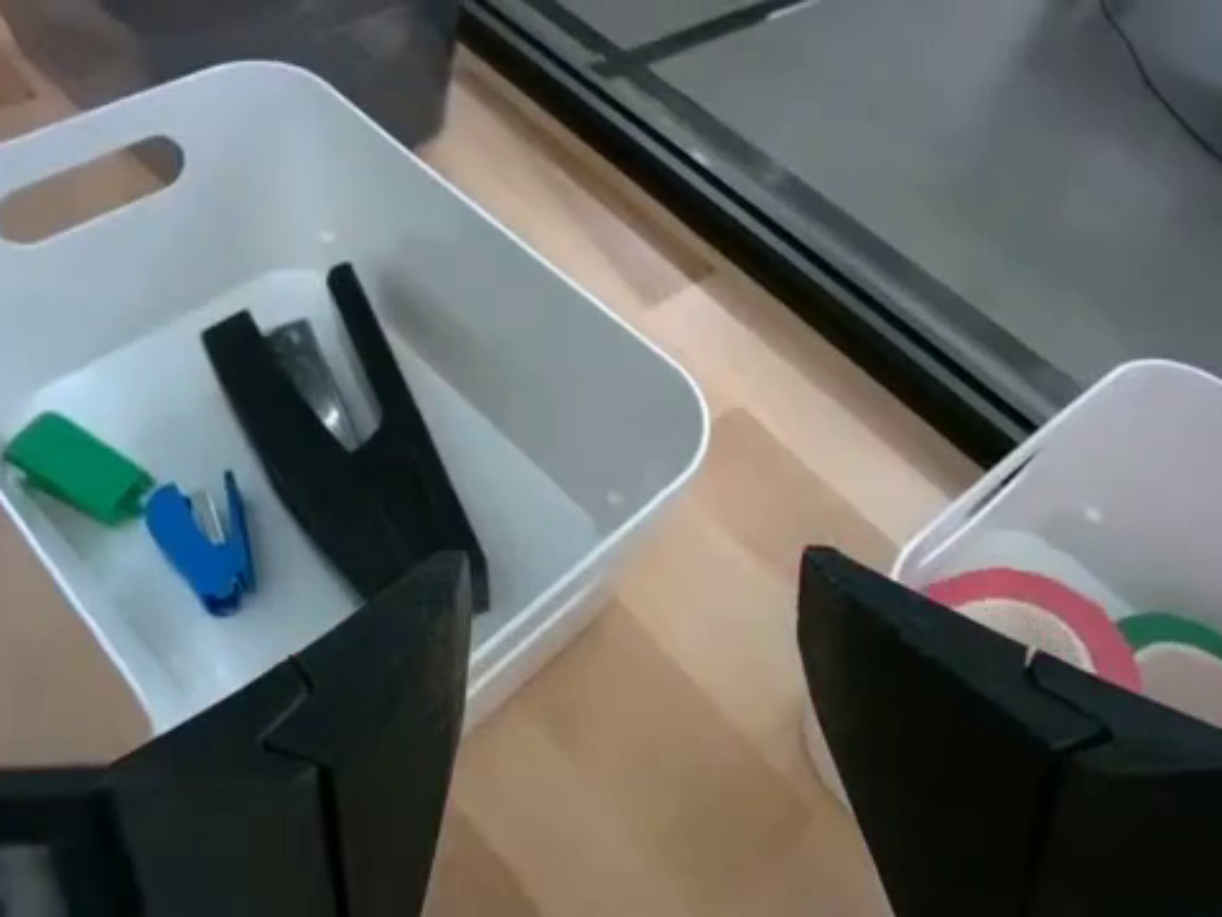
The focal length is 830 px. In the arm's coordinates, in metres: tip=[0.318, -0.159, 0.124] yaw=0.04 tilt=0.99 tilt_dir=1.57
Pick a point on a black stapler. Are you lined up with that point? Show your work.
Black stapler: pixel (337, 447)
Where the gripper would land if lowered vertically: (581, 831)
Gap right in the image: about -0.073 m
Gap up in the image: about 0.092 m
Image right, in the arm's axes = (cos(yaw), sin(yaw)) = (cos(0.04), sin(0.04)) = (0.999, 0.040)
Image up, in the arm's axes = (-sin(yaw), cos(yaw)) = (-0.040, 0.999)
Move = gap right * image right + gap up * image up = -0.073 * (0.999, 0.040) + 0.092 * (-0.040, 0.999) = (-0.077, 0.089) m
Target = tip + move = (0.318, -0.159) + (-0.077, 0.089) = (0.241, -0.070) m
Length of the move = sqrt((-0.077)^2 + 0.089^2) = 0.118 m
Lined up (within 0.02 m)? 0.118 >= 0.02, so no
